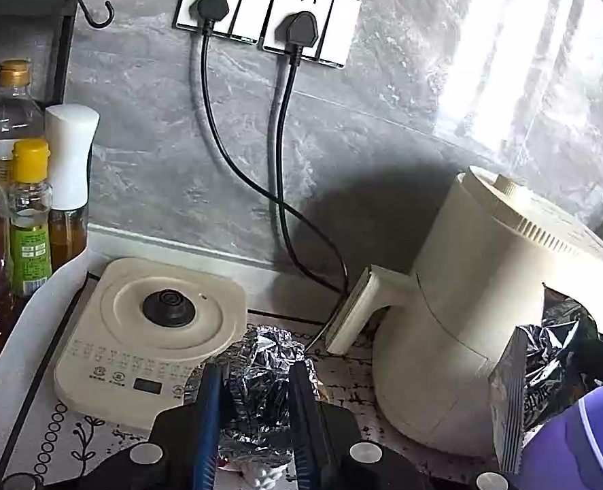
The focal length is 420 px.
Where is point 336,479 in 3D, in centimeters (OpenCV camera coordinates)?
(0.8, 4.4, 7.0)

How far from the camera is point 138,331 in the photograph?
38.0 cm

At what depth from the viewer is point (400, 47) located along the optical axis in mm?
412

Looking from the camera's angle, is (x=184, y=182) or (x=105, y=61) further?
(x=184, y=182)

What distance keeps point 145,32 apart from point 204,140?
13.8 cm

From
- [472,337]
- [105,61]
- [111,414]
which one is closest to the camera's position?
[111,414]

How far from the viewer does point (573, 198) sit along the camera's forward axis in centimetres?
52.4

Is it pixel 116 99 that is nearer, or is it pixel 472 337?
pixel 472 337

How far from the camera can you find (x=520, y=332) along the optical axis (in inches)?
5.99

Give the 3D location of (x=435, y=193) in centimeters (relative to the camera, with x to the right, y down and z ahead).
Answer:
(16.8, -6.5, 50.2)

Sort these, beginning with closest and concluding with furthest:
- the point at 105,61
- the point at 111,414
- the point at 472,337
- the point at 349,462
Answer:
the point at 349,462
the point at 111,414
the point at 472,337
the point at 105,61

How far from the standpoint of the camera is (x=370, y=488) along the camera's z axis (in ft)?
0.219

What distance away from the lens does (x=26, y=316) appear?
1.090 ft

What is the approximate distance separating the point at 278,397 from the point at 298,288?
41.1 cm

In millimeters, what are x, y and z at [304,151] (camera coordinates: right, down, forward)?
(4, -104, 460)

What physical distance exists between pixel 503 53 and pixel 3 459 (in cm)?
64.7

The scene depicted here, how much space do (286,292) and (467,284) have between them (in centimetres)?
25.0

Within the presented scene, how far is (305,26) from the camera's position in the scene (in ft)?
1.225

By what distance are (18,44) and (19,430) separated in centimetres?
39.6

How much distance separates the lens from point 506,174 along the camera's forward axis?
1.634ft

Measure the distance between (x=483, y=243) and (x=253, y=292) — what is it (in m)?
0.293

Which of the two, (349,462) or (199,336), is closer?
(349,462)

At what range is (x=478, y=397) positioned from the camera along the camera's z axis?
34.9 cm
